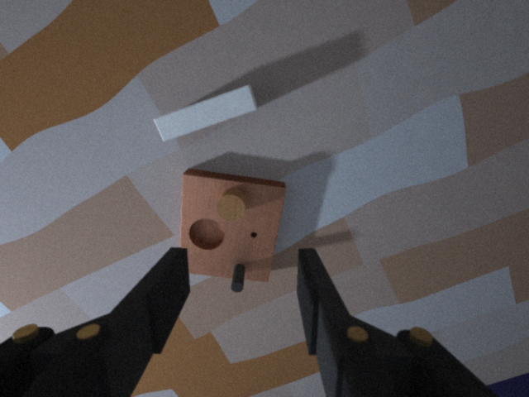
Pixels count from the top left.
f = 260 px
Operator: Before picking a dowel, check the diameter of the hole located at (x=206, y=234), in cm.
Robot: about 2.9 cm
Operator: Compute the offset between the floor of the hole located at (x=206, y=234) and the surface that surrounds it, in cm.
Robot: about 1.1 cm
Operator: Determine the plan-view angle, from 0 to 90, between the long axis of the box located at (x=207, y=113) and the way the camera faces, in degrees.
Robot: about 74 degrees
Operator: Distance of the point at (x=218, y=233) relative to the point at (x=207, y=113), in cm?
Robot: about 10.5 cm
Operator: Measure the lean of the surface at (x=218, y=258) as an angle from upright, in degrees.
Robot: about 90 degrees
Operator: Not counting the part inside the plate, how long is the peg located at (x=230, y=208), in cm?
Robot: about 1.4 cm
